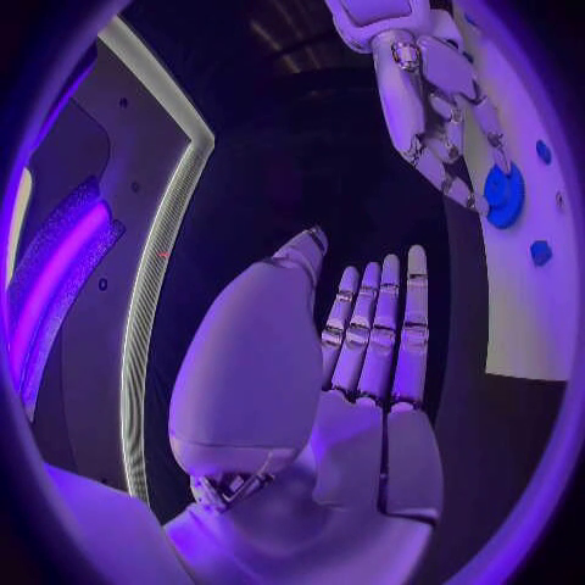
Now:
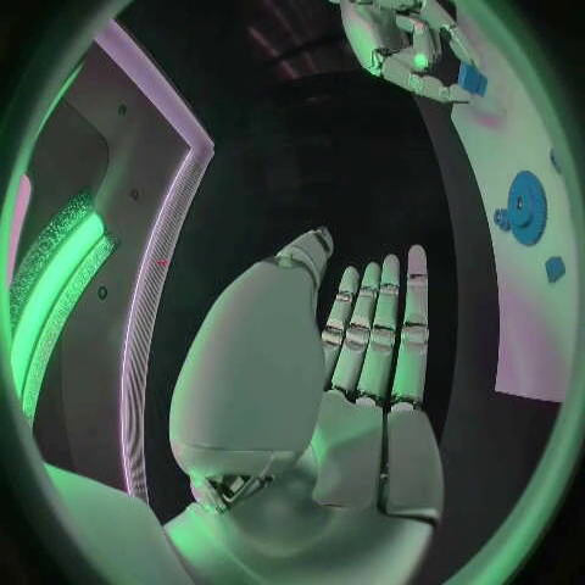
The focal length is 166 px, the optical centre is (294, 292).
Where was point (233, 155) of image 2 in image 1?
[234, 149]
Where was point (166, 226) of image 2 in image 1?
[166, 219]
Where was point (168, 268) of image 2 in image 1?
[168, 261]
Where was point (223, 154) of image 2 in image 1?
[223, 147]
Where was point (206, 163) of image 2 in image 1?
[206, 157]
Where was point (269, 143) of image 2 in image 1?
[270, 138]
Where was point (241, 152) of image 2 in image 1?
[242, 147]
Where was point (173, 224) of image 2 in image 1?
[173, 218]
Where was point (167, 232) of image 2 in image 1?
[167, 225]
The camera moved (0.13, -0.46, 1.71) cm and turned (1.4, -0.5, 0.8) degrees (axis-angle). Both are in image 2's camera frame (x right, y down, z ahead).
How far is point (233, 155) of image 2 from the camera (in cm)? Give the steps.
In image 1: (234, 149)
Lens distortion: too large to triangulate
Depth by eye ≈ 120.7 cm
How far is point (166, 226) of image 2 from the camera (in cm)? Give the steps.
In image 1: (166, 219)
Lens distortion: too large to triangulate
Depth by eye ≈ 116.9 cm
